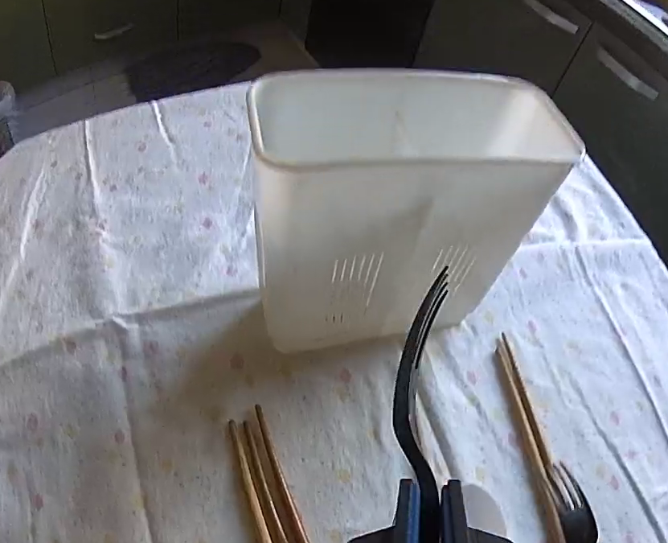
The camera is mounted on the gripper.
Prompt: Depth reading at the surface at (184, 536)?
A) 236 mm
B) 506 mm
Response: A

Prompt: Which is closer to where the photo was taken from, the surface at (185, 33) or the surface at (316, 191)?
A) the surface at (316, 191)
B) the surface at (185, 33)
Response: A

Prompt: The surface at (370, 425) or the surface at (209, 263), which one's closer?
A) the surface at (370, 425)
B) the surface at (209, 263)
Response: A

Prompt: Which one's further back, the surface at (440, 53) or the surface at (392, 322)?
A) the surface at (440, 53)
B) the surface at (392, 322)
Response: A

Prompt: Kindly provide the distance between the surface at (185, 33) and the surface at (184, 536).
A) 658 mm
B) 1906 mm
C) 1120 mm
D) 386 mm
Response: B

Prompt: Distance, the surface at (370, 425) to the surface at (316, 191)?
A) 109 mm
B) 75 mm
C) 158 mm
Response: C

Prompt: Not the pixel distance, the real one: how far is the surface at (209, 263) from the surface at (392, 322)?
A) 255 mm
B) 135 mm
C) 481 mm
D) 72 mm
Response: B

